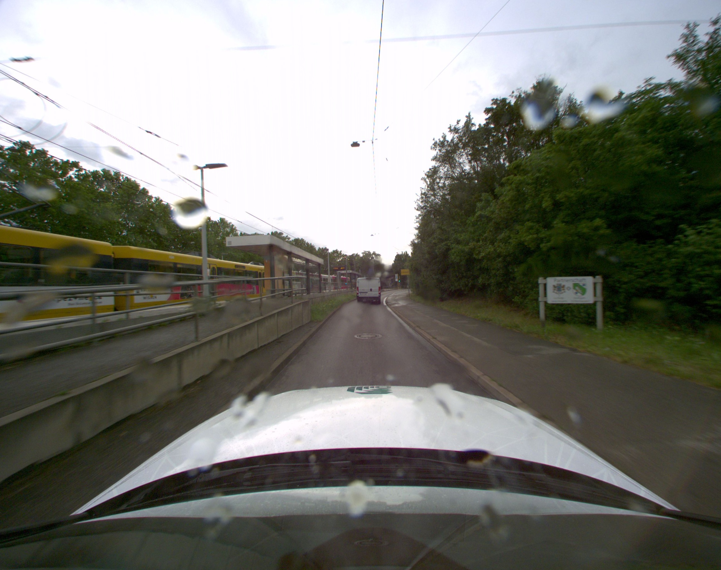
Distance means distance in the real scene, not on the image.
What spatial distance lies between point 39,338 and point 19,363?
404 millimetres

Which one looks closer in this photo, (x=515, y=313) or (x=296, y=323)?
(x=296, y=323)

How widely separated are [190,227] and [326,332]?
45718mm

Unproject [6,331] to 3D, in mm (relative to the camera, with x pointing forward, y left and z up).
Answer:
(3837, 5112, -669)

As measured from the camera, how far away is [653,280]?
6.35 metres

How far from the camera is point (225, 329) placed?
4964mm

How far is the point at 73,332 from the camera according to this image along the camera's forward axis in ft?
13.3

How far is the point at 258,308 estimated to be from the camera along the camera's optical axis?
317 inches

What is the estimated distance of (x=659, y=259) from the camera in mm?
6324

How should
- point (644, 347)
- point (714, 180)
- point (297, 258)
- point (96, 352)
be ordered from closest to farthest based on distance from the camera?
1. point (96, 352)
2. point (644, 347)
3. point (714, 180)
4. point (297, 258)

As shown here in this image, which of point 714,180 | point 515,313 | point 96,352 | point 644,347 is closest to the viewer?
point 96,352

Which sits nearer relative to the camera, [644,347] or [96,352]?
[96,352]

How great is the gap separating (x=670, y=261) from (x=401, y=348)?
6262 mm

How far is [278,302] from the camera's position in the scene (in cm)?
929

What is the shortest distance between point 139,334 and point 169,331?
1.55 feet

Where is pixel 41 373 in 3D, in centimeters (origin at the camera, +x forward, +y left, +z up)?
(294, 353, -97)

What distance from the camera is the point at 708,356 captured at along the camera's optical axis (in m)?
4.03

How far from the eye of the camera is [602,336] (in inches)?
212

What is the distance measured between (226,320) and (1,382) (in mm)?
3266

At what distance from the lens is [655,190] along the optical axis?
781cm

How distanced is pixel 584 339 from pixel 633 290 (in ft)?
8.51

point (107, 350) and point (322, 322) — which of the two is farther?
point (322, 322)

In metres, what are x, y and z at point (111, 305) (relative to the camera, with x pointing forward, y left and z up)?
(10.54, 9.92, -0.87)
